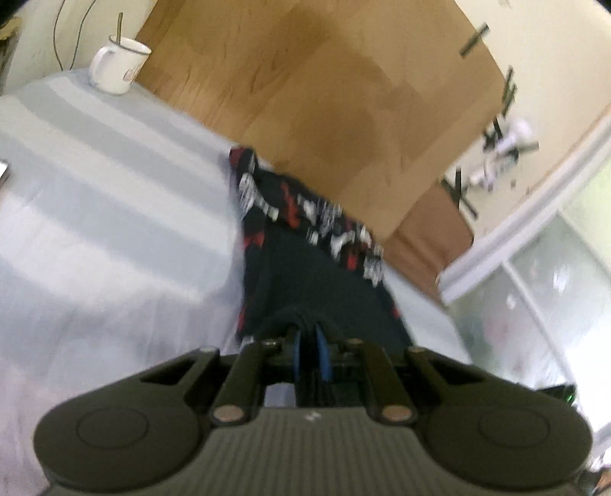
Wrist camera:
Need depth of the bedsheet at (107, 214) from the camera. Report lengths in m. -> That's 0.210 metres.
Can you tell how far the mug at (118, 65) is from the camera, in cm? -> The mug at (118, 65) sits about 28.9 centimetres away.
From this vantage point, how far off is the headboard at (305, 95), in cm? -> About 49.6 centimetres from the camera.
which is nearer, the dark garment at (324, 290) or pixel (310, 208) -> The dark garment at (324, 290) is in front.
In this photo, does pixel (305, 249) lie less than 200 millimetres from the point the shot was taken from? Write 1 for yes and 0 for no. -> 0
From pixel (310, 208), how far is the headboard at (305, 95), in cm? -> About 23.7 centimetres, straight-line.
